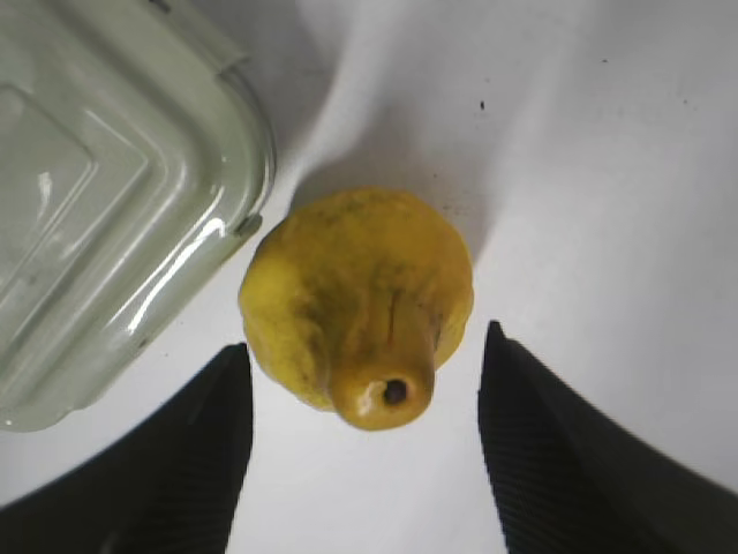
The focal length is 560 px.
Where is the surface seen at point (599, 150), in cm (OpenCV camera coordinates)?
(7.4, -3.4, 18.4)

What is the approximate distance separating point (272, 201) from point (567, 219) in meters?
0.104

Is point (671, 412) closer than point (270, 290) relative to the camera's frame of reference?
No

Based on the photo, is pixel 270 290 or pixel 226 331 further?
pixel 226 331

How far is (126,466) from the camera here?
0.073 metres

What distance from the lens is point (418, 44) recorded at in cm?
17.9

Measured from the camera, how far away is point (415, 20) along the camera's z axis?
0.176 meters

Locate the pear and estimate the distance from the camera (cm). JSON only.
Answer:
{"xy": [345, 301], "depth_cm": 14.3}

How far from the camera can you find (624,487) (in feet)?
0.225

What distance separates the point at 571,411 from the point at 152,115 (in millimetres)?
111

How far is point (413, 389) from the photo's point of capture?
12.6 centimetres

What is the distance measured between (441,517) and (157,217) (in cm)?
18.4

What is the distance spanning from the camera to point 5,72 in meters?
0.136

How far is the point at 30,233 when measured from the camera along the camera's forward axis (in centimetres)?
15.2

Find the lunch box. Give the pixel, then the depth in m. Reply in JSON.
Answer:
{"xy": [103, 196], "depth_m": 0.144}

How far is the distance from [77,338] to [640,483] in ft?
0.489

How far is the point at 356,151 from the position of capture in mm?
194

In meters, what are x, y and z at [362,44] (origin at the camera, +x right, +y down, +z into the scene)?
(-0.003, -0.067, 0.181)

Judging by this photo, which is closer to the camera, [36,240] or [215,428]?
[215,428]
